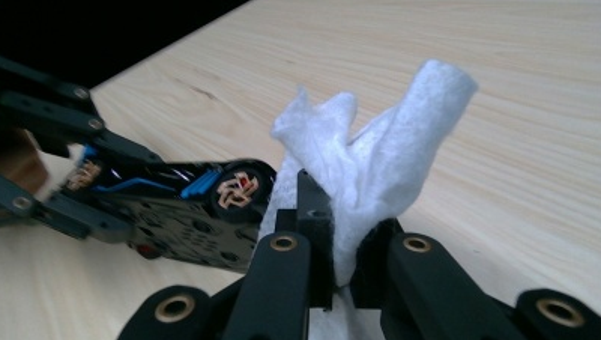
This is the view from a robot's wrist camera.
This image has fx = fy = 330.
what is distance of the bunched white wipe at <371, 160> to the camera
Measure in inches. 3.2 inches or so.
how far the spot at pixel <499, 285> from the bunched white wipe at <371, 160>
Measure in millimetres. Straight line: 99 millimetres.
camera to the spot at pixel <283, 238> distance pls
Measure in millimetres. The depth is 71 millimetres.
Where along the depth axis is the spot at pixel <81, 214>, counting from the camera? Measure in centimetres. The camera is 15.5 centimetres from the spot at pixel <81, 214>.
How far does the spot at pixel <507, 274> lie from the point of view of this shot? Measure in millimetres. That's 139 millimetres.
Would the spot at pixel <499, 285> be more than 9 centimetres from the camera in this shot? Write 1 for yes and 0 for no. 1
